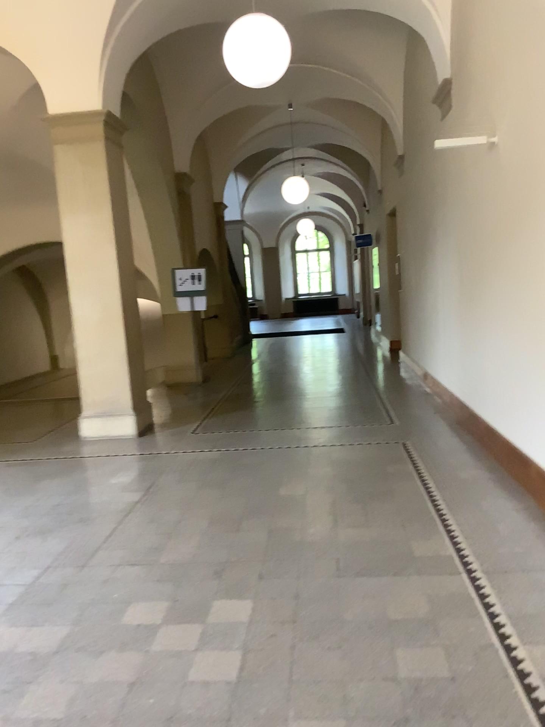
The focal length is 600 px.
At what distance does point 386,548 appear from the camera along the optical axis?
341cm

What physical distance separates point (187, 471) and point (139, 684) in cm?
267

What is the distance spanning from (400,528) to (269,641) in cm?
138

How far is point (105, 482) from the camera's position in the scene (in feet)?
15.5

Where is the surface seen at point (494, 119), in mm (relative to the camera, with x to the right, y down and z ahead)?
(1478, -1568, 4012)

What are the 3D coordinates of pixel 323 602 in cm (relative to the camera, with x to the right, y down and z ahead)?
(25, 116, 285)

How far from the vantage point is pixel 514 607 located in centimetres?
270

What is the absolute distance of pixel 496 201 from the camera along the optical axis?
416 centimetres

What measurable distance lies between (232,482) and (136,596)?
170cm

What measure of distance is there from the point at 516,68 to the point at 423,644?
129 inches

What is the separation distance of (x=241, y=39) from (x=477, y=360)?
116 inches

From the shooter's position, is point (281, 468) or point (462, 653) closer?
point (462, 653)

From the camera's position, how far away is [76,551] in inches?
139

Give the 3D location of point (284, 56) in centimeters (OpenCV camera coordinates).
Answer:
(9, -213, 430)

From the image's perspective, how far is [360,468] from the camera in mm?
4836

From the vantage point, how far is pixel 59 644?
259 centimetres

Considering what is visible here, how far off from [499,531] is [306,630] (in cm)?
148

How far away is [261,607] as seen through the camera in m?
2.82

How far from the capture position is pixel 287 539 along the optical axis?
3564 mm
